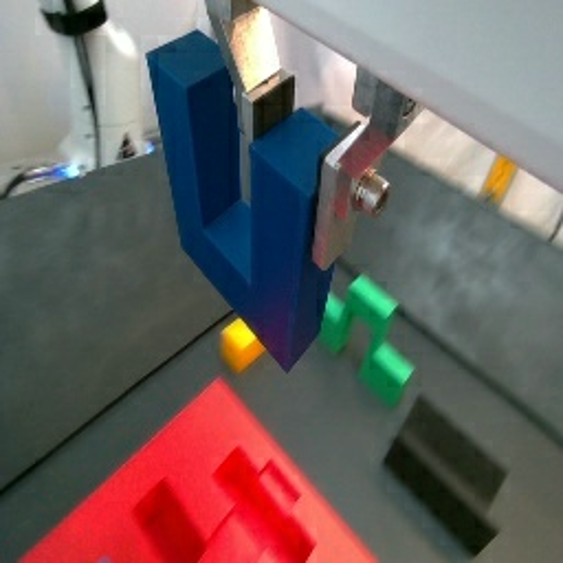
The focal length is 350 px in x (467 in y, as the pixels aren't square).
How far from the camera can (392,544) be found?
378 millimetres

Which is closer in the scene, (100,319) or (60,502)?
(60,502)

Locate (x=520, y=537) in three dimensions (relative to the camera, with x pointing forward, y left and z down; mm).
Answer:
(408, -293, 227)

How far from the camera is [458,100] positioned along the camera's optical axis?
6.5 centimetres

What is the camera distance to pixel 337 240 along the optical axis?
12.9 centimetres

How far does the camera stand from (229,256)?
0.615 feet

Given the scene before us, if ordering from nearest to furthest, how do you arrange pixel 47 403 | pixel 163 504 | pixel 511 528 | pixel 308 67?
pixel 163 504
pixel 47 403
pixel 511 528
pixel 308 67

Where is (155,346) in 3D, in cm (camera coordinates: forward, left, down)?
(45.6, 15.9, 6.2)

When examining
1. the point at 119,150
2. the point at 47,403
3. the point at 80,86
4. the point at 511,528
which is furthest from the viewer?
the point at 119,150

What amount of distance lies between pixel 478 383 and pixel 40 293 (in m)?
0.621

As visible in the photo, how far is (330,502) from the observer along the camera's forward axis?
395 mm

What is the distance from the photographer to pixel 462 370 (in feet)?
1.843

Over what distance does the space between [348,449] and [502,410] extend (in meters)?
0.270

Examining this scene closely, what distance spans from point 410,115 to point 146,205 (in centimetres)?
42.1

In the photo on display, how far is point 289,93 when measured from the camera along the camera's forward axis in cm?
13.3

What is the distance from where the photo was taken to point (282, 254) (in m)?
0.143

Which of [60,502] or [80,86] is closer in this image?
[60,502]

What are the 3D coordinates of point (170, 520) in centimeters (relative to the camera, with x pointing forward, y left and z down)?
(34.1, 10.4, 17.7)

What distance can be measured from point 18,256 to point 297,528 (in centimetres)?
35.4

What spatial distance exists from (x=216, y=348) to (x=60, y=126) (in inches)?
23.59

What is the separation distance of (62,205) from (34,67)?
487mm

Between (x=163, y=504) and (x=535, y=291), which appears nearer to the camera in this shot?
(x=163, y=504)

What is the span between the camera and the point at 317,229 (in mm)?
126
